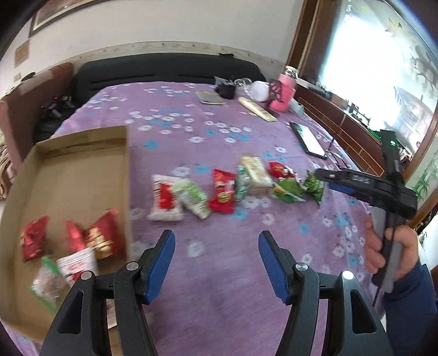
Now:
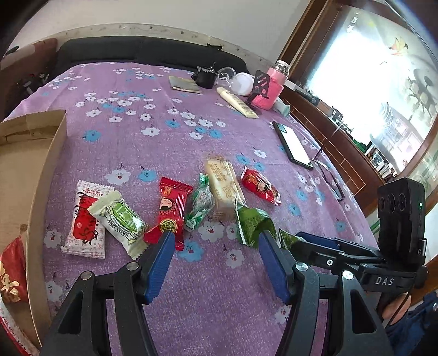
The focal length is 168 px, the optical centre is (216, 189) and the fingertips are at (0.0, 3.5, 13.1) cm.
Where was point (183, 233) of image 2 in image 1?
[233, 203]
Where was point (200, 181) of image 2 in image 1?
[239, 170]
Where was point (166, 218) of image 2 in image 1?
[221, 193]
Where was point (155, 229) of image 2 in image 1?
[215, 200]
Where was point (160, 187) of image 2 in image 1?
[213, 175]
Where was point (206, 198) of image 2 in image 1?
[245, 180]
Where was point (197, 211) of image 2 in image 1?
[240, 189]
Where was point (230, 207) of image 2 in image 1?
[262, 186]
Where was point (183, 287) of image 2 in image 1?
[235, 236]
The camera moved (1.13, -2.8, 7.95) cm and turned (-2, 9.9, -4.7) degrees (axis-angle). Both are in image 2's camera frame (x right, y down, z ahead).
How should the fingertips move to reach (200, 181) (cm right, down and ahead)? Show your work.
Same point in image 1: (239, 170)
Lens distortion: small
Corrected for the turn = (239, 170) rotated by (2, -9.9, 4.7) degrees = (212, 165)
Shift in y = 165 − 181 = -16 px
Pixels from centre = 165 − 189 = -24 px
Depth = (focal length × move down − pixels from centre × move ahead) / shift = (168 × (-2.8) − (-24) × 7.95) / (-16) = (-470.4 − (-190.8)) / (-16) = -279.6 / (-16) = 17.5 cm
Right of the camera = (x − centre x) × depth / focal length = (200 − 216) × 17.5 / 168 = -1.7 cm
Down from the camera = (y − centre y) × depth / focal length = (181 − 189) × 17.5 / 168 = -0.8 cm
From the fingertips = (right, down, depth) − fingertips = (-1.7, -0.8, 17.5) − (0.0, 3.5, 13.1) = (-1.7, -4.3, 4.4) cm
Would the fingertips close on that exact spot? no
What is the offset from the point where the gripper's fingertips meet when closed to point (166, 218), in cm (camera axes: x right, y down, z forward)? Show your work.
Same point in image 1: (221, 193)
Lens distortion: small
Corrected for the turn = (221, 193) rotated by (2, -9.9, 4.7) degrees = (192, 186)
Shift in y = 186 − 218 = -32 px
Pixels from centre = 186 − 189 = -3 px
Depth = (focal length × move down − pixels from centre × move ahead) / shift = (168 × (-2.8) − (-3) × 7.95) / (-32) = (-470.4 − (-23.85)) / (-32) = -446.55 / (-32) = 14.0 cm
Right of the camera ≈ -4.3 cm
Down from the camera ≈ 2.6 cm
From the fingertips = (right, down, depth) − fingertips = (-4.3, 2.6, 14.0) − (0.0, 3.5, 13.1) = (-4.3, -0.9, 0.9) cm
Would the fingertips close on that exact spot? maybe
